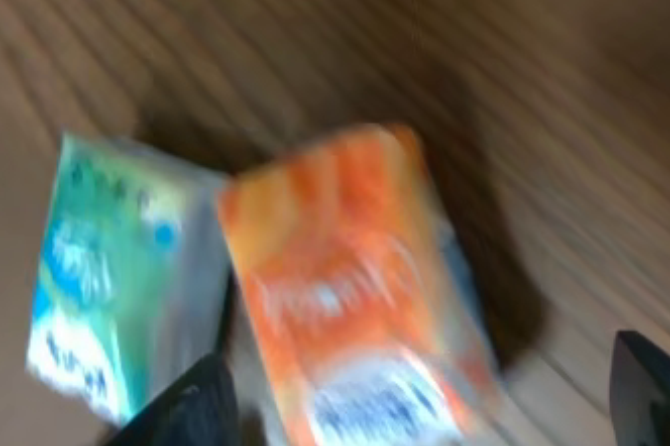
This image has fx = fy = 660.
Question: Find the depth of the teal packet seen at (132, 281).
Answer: roughly 17.6 centimetres

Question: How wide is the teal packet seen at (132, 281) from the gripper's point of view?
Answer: roughly 5.3 centimetres

